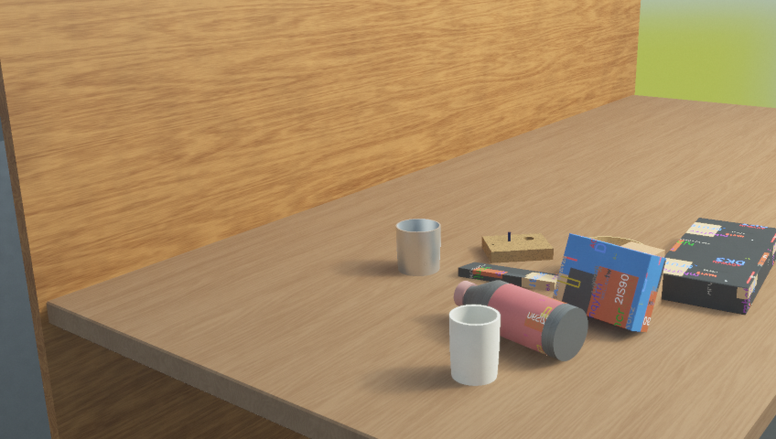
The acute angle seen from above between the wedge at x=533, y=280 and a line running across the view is 27°.
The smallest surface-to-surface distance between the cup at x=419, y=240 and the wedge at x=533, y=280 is 30 millimetres.
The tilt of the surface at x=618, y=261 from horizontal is 69°.
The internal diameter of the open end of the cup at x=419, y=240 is 54 millimetres.
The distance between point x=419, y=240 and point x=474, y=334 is 293 millimetres.
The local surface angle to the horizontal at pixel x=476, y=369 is 87°.
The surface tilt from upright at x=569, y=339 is 0°.
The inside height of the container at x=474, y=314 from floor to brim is 59 millimetres.
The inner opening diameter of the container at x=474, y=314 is 44 millimetres.
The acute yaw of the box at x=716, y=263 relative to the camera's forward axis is 32°.
